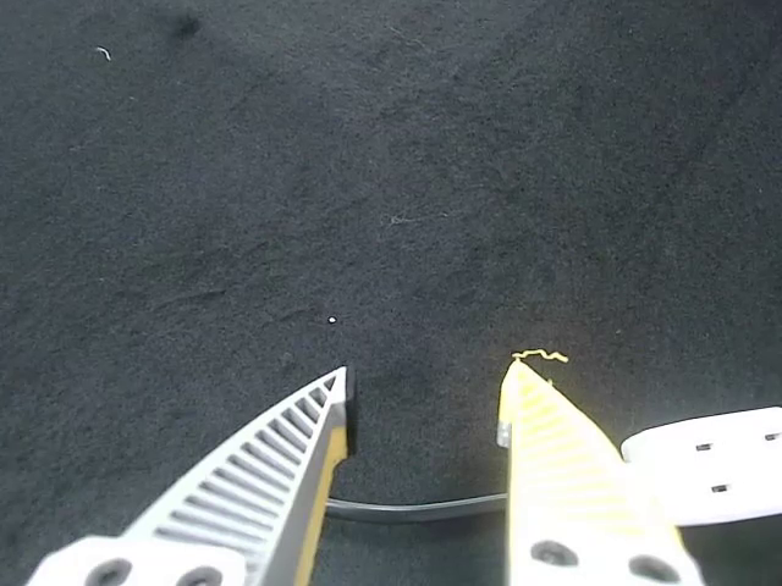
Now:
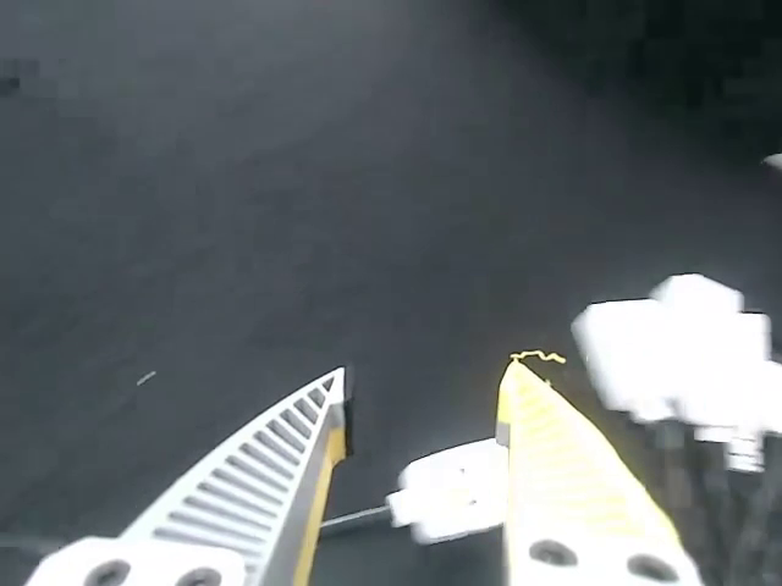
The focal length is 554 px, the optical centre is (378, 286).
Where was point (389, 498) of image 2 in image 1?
hidden
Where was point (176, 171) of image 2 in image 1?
[346, 100]
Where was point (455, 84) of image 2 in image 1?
out of view
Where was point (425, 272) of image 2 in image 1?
[632, 208]
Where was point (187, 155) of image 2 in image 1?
[357, 82]
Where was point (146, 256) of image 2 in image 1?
[319, 192]
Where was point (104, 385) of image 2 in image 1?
[284, 324]
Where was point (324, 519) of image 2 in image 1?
hidden
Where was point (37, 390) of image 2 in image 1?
[222, 327]
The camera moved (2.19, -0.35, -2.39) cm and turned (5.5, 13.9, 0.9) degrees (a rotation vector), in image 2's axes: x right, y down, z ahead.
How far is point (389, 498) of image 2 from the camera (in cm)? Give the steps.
Match in image 1: hidden, so can't triangulate
Depth by eye: about 21.0 cm
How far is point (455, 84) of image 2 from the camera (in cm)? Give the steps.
Match in image 1: out of view, so can't triangulate
Depth by eye: about 34.9 cm
